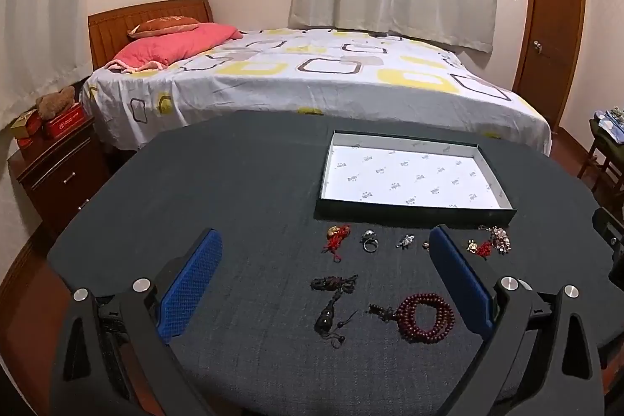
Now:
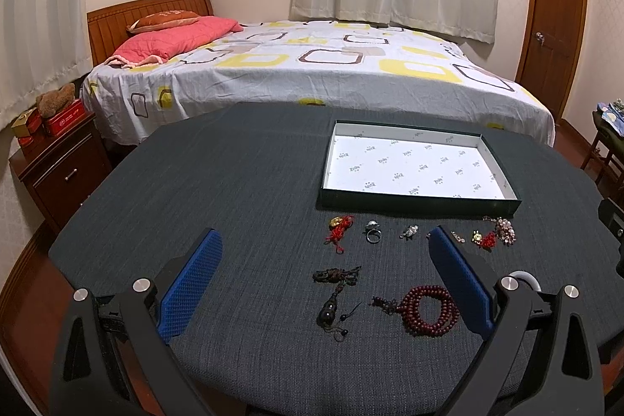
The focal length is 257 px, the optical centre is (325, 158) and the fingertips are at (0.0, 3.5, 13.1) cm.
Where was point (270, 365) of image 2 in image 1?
[267, 370]
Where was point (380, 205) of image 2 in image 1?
[377, 215]
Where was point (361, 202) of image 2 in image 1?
[358, 212]
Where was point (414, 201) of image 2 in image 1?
[410, 211]
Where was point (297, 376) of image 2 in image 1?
[294, 381]
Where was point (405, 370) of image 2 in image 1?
[400, 376]
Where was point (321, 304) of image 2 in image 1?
[318, 311]
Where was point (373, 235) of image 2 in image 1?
[370, 244]
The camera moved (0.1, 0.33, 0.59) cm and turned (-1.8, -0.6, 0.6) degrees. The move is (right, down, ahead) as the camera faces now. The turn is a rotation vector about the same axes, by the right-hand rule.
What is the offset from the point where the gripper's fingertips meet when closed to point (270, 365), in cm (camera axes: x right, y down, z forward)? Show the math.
Match in image 1: (267, 370)
Lens distortion: too large to triangulate
Depth ≈ 18.4 cm
Right of the camera ≈ -5.4 cm
Down from the camera ≈ 20.0 cm
Offset = (right, down, depth) - fingertips = (-5.4, 20.0, 18.4) - (0.0, 3.5, 13.1) = (-5.4, 16.5, 5.3) cm
Would closing now pinch that exact spot? no
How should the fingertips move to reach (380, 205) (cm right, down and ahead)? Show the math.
Match in image 1: (377, 215)
Lens distortion: small
With the camera's turn undone = (377, 215) rotated by (1.8, 0.6, -0.6) degrees = (380, 206)
Parallax in y = 206 - 205 = 1 px, too small to triangulate
Depth ≈ 35.2 cm
Right of the camera ≈ 7.7 cm
Down from the camera ≈ 6.7 cm
Offset = (right, down, depth) - fingertips = (7.7, 6.7, 35.2) - (0.0, 3.5, 13.1) = (7.7, 3.2, 22.1) cm
Would closing now pinch that exact spot? no
